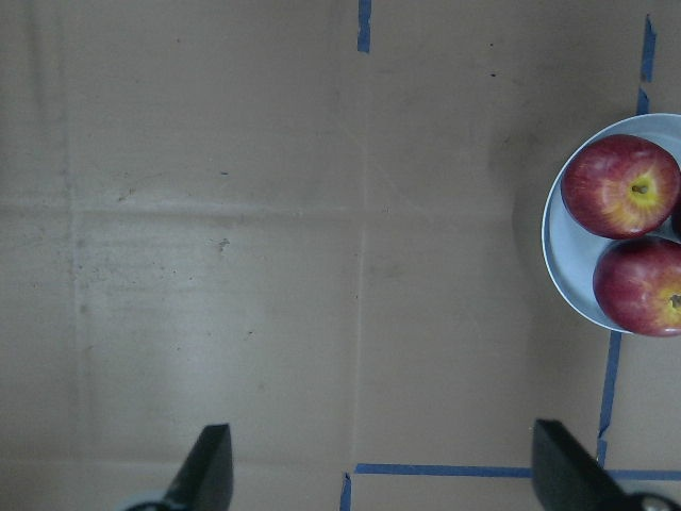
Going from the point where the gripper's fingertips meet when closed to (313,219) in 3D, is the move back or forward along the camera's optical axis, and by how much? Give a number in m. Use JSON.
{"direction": "forward", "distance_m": 0.267}

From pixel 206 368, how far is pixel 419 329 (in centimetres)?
19.6

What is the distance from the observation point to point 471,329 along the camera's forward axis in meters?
0.444

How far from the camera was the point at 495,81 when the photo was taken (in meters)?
0.410

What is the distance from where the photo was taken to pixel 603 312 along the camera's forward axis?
0.412 metres

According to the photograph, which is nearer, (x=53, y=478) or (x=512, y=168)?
(x=512, y=168)

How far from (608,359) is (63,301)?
493mm

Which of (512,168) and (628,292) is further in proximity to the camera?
(512,168)

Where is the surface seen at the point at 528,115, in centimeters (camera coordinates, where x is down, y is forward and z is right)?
(-11.9, 41.4, 15.7)

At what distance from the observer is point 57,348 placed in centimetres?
44.5

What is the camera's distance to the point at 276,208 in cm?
42.6

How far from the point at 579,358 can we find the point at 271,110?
35.0 cm

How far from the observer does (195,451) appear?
0.127 meters

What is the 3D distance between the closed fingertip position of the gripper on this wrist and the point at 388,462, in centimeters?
33.5

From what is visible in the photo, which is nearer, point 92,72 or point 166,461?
point 92,72

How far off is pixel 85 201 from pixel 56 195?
25 millimetres

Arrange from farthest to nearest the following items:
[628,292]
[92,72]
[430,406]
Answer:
[430,406] → [92,72] → [628,292]

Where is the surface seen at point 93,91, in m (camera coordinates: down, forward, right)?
(-0.138, 0.410, -0.207)

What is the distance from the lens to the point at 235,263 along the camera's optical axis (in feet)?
1.424

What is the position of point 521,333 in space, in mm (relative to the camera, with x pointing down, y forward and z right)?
(69, 445, 162)

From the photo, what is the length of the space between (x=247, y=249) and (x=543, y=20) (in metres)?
0.311

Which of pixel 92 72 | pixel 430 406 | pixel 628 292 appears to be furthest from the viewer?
pixel 430 406

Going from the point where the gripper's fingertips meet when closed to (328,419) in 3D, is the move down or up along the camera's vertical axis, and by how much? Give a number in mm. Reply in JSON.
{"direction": "down", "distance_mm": 93}

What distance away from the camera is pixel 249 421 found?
18.01 inches

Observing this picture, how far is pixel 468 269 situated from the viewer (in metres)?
0.436

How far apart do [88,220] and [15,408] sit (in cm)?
19.2

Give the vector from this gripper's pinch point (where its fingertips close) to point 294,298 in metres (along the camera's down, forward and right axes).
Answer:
(-0.021, 0.279, -0.054)
